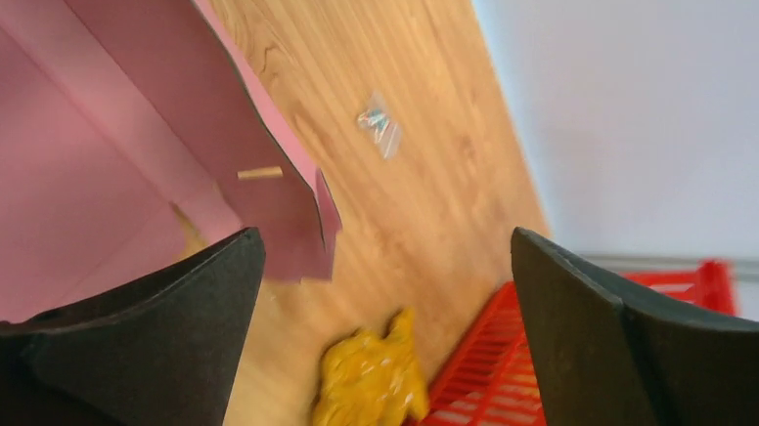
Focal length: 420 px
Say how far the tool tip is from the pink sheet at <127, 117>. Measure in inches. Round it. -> about 6 in
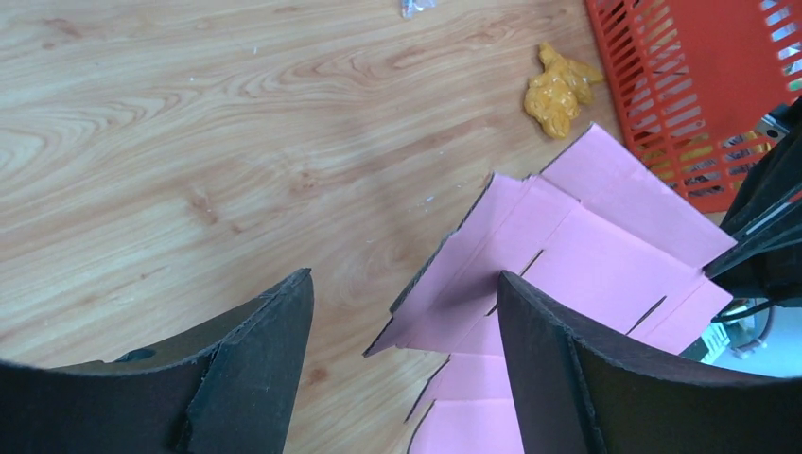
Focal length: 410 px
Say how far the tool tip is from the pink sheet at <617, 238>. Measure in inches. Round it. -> about 4 in
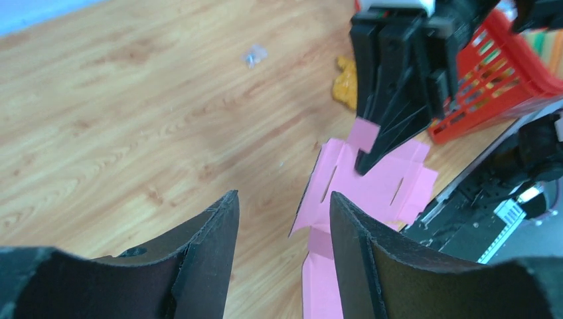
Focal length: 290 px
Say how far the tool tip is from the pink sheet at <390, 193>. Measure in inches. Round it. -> about 7 in
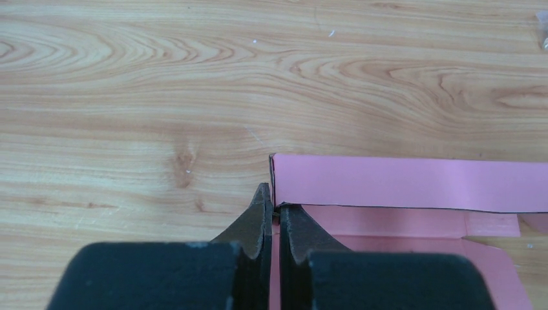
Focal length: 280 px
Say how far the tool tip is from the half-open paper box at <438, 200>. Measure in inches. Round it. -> about 3 in
